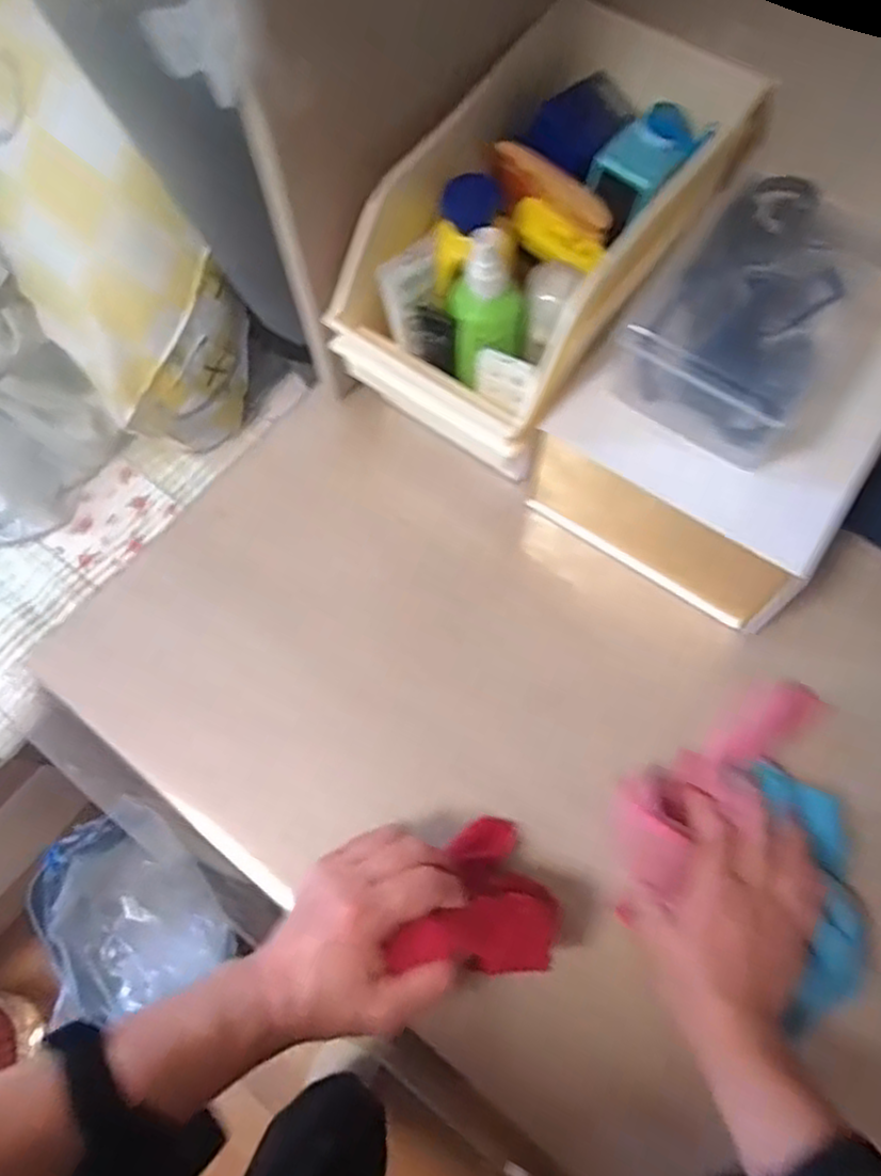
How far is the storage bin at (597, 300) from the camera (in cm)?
49.8
